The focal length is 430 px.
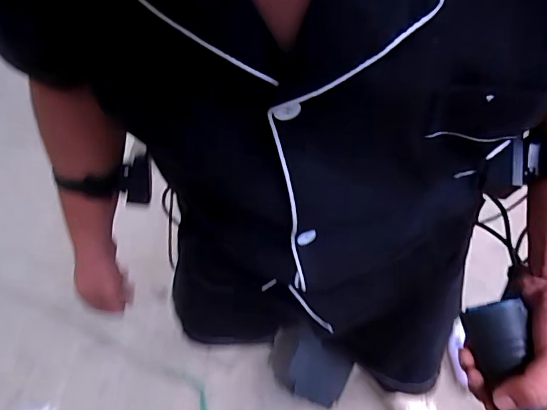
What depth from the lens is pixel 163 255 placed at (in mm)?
1508

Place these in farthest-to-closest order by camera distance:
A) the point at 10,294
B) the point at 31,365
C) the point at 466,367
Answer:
the point at 10,294 → the point at 31,365 → the point at 466,367

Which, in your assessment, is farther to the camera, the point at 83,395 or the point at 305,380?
the point at 83,395

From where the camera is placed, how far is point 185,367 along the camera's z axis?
1.347 m

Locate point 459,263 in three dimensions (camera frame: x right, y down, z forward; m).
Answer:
(0.247, 0.080, 0.572)

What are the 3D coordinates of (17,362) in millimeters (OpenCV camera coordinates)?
(-869, 538, 1421)

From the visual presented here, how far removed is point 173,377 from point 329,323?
3.220 ft

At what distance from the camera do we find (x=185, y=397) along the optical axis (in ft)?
4.301

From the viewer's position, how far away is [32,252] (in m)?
1.728

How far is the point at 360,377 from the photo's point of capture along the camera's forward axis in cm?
133.8

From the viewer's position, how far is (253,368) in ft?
4.344

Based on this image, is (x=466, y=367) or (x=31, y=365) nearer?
(x=466, y=367)

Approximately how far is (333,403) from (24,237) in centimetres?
143.7

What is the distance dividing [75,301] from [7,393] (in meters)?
0.355

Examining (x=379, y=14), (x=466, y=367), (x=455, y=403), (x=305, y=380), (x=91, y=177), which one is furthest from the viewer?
(x=455, y=403)

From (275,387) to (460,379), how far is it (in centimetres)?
57.8

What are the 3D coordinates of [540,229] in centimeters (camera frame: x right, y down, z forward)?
(22.9, 2.3, 37.2)

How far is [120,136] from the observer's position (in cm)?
56.2

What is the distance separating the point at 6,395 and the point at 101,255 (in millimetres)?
1114

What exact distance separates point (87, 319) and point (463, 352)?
1.439 meters

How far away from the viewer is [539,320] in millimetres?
330

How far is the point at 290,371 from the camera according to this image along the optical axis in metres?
1.118

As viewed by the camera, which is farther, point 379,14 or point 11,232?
point 11,232
